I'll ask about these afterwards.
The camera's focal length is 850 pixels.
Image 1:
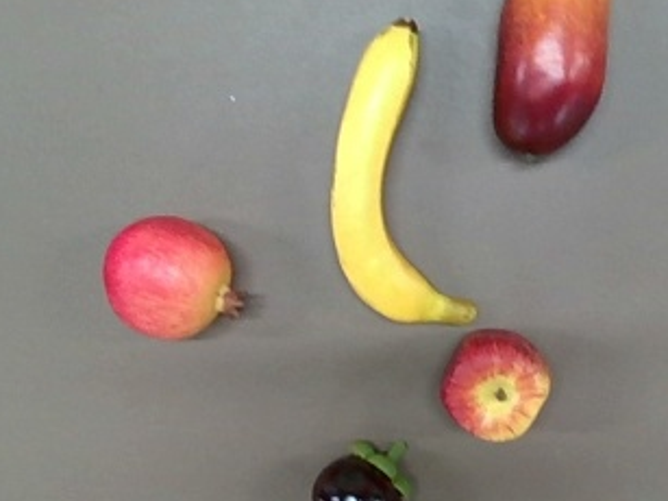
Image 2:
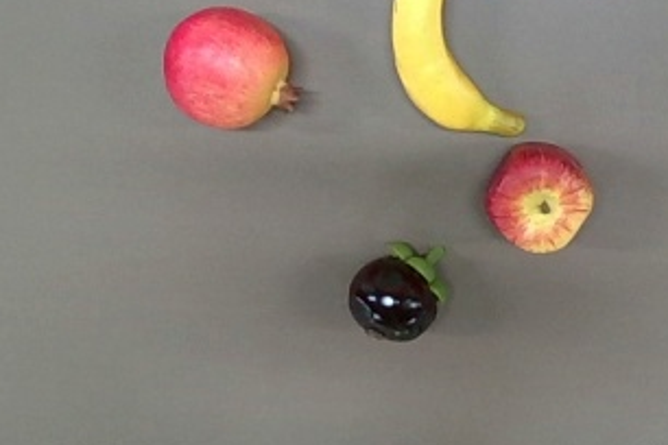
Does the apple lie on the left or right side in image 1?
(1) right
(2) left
(1)
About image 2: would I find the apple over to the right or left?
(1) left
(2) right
(2)
